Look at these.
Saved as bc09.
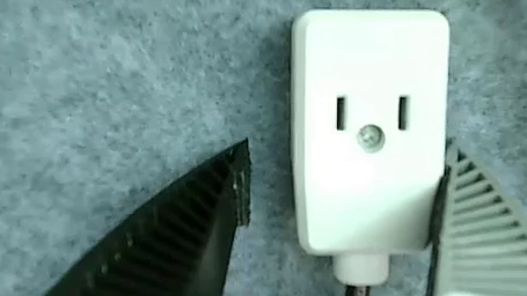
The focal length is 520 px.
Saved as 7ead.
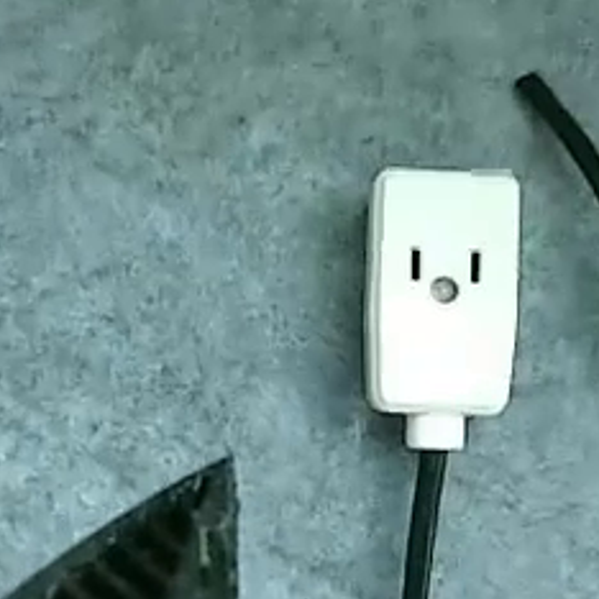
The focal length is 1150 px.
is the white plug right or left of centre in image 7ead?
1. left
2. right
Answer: 2
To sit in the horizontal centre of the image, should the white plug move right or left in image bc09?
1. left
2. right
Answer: 1
